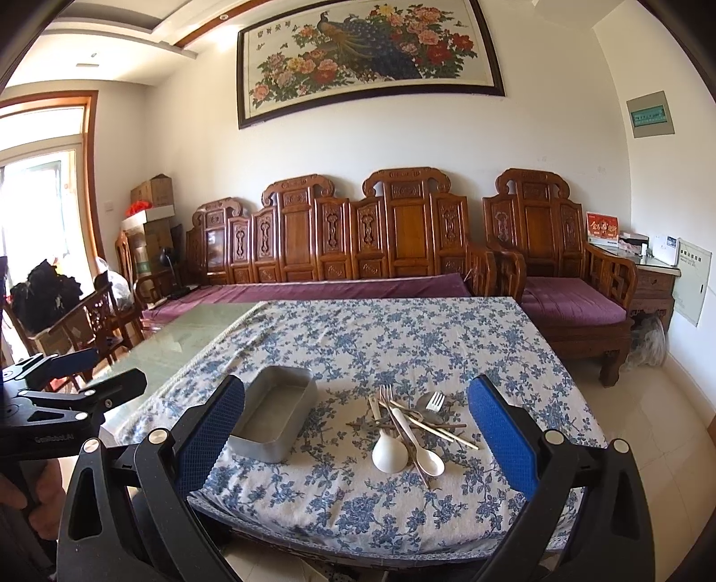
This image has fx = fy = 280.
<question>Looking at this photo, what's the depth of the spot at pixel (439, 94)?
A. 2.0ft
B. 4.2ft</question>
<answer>B</answer>
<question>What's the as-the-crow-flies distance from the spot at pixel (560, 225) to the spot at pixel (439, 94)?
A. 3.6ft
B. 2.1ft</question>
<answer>A</answer>
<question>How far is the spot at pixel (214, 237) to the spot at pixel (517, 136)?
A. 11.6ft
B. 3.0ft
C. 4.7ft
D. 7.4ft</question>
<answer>D</answer>
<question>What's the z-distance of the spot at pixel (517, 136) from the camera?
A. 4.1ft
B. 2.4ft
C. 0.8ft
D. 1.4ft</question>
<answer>A</answer>
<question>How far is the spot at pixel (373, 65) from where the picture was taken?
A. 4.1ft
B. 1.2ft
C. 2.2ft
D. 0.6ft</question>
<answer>A</answer>
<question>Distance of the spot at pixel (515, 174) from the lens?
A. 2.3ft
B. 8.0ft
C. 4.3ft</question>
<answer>C</answer>
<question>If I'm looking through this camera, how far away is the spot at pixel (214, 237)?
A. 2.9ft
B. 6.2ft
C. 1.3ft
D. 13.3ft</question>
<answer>B</answer>
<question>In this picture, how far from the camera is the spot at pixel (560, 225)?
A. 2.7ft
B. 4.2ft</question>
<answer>B</answer>
